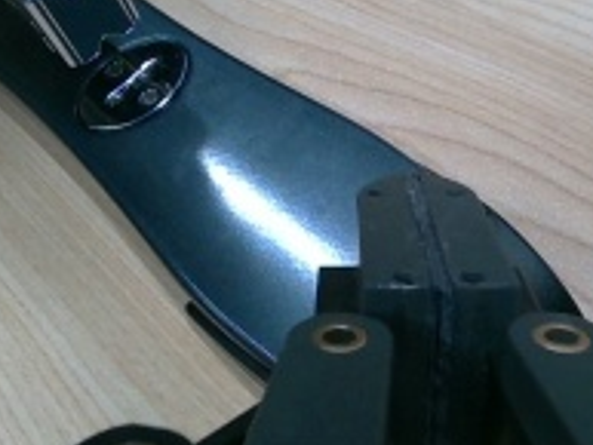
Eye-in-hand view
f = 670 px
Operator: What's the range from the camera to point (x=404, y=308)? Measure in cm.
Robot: 7.0 cm.
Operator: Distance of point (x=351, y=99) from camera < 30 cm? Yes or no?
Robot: Yes.
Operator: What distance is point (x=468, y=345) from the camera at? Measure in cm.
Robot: 7.0 cm.
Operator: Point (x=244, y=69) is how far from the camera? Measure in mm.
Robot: 149 mm.
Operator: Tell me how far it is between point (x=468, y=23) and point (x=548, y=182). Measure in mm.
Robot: 50 mm.
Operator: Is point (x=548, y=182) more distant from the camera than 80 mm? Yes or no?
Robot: Yes.
